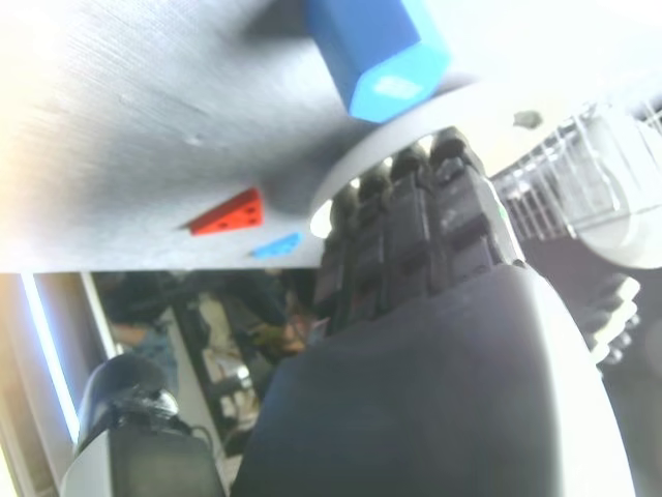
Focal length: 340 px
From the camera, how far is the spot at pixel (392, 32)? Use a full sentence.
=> In this image, the depth of the spot at pixel (392, 32) is roughly 0.082 metres.
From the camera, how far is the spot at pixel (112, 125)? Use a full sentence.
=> In this image, the depth of the spot at pixel (112, 125) is roughly 0.115 metres.
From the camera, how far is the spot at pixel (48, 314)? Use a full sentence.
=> In this image, the depth of the spot at pixel (48, 314) is roughly 0.415 metres.
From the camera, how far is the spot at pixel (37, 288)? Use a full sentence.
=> In this image, the depth of the spot at pixel (37, 288) is roughly 0.415 metres.
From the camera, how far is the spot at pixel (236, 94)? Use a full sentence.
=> In this image, the depth of the spot at pixel (236, 94) is roughly 0.125 metres.
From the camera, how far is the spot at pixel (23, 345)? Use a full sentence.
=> In this image, the depth of the spot at pixel (23, 345) is roughly 0.375 metres.
